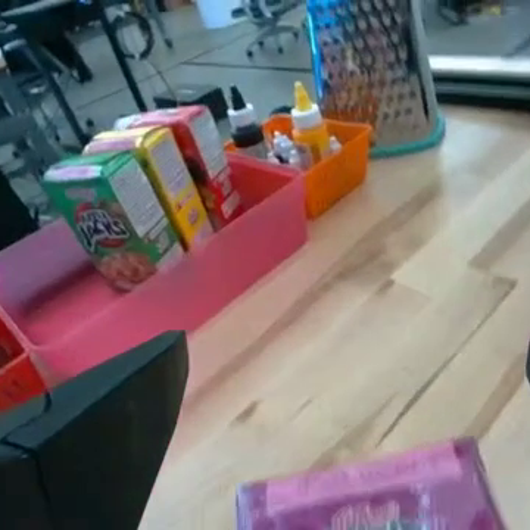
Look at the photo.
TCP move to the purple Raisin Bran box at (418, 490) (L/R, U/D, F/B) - 2 cm right; 4 cm down; 0 cm forward
